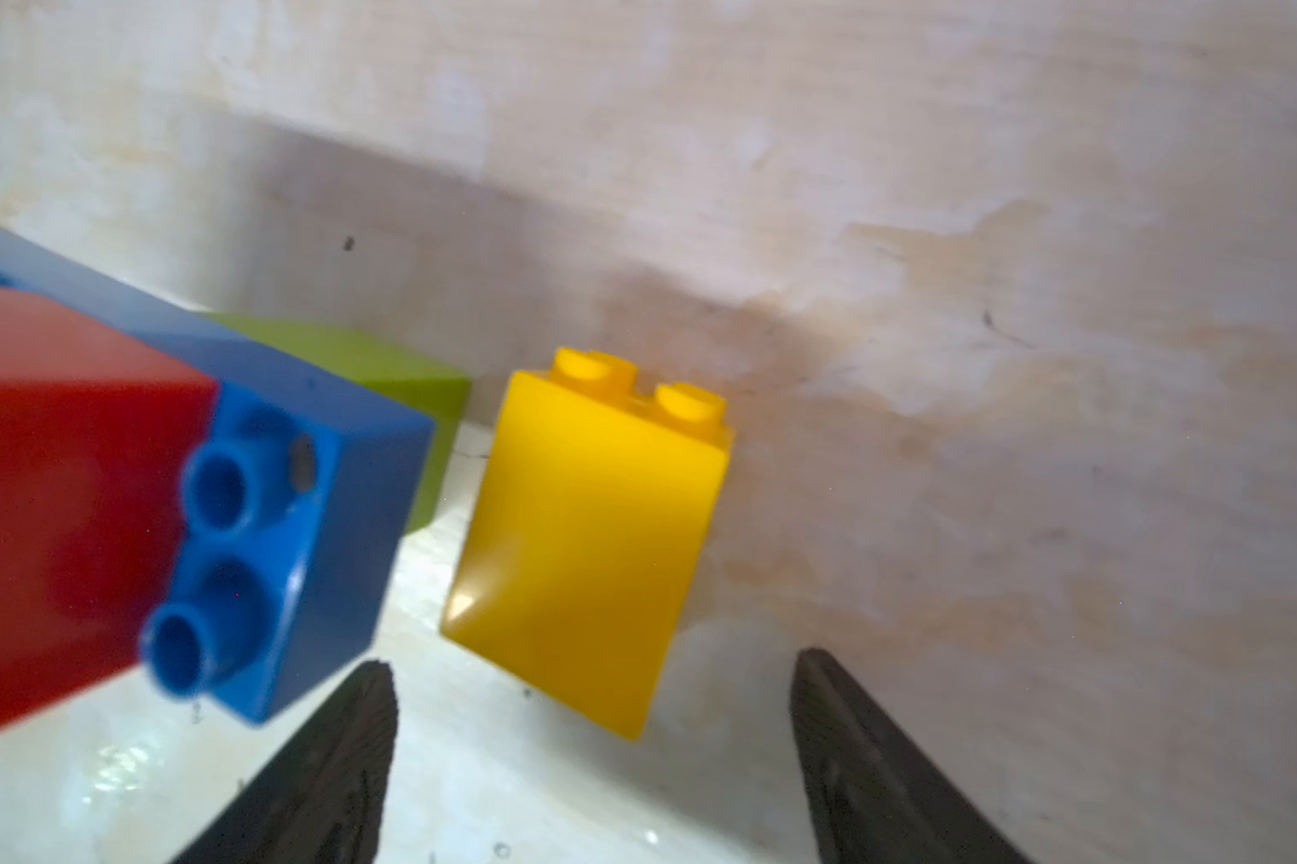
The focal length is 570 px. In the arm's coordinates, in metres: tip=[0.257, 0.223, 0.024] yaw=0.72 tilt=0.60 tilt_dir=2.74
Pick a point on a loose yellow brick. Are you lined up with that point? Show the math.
Loose yellow brick: at (585, 546)
Going straight down, the gripper lands at: (619, 654)
Error right in the image ≈ 0.003 m
Error up in the image ≈ 0.025 m
Image right, in the arm's axes = (cos(yaw), sin(yaw)) = (cos(0.72), sin(0.72)) = (0.752, 0.659)
Image up, in the arm's axes = (-sin(yaw), cos(yaw)) = (-0.659, 0.752)
Move = error right * image right + error up * image up = 0.003 * (0.752, 0.659) + 0.025 * (-0.659, 0.752) = (-0.014, 0.021) m
Target = tip + move = (0.257, 0.223) + (-0.014, 0.021) = (0.243, 0.244) m
Distance to move = sqrt((-0.014)^2 + 0.021^2) = 0.025 m
Lined up (within 0.02 m)? 0.025 >= 0.02, so no
